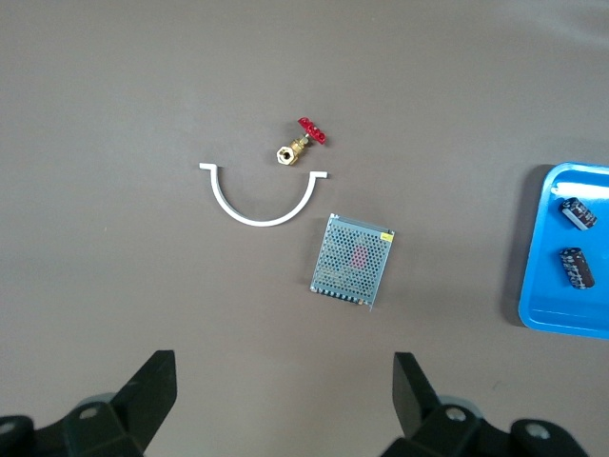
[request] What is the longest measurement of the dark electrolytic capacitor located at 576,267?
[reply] Best guess, 6.6 cm.
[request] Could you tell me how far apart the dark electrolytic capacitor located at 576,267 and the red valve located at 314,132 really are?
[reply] About 45.3 cm.
